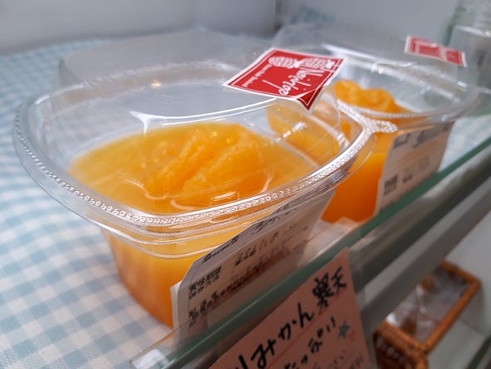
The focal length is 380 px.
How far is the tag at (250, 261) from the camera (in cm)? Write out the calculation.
Opposite edges: (171, 307), (333, 190)
True size ≈ 7.0 cm
Size in pixels = √((333 − 171)² + (307 − 190)²) = 200 px
Distance from the camera = focal length × true size / size in pixels = 380 × 7.0 / 200 = 13.3 cm
